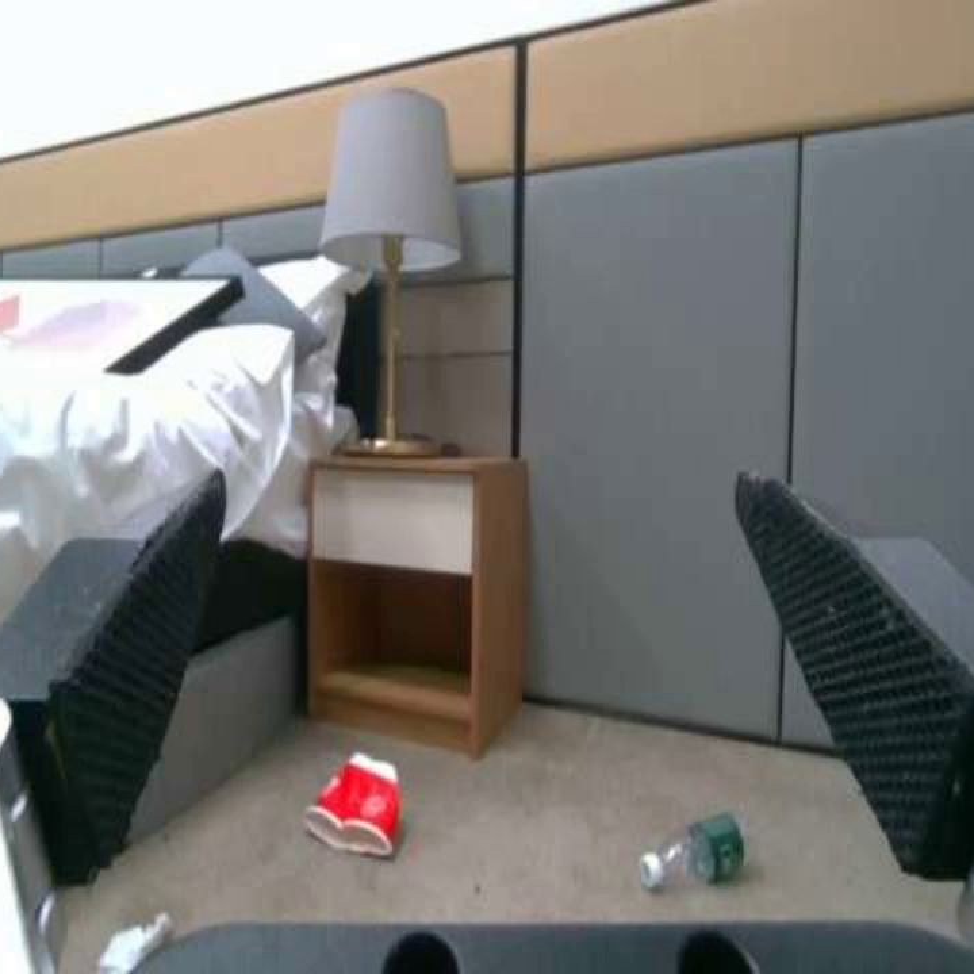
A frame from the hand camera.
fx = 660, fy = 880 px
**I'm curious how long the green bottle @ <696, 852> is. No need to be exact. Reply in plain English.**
14 centimeters end to end.

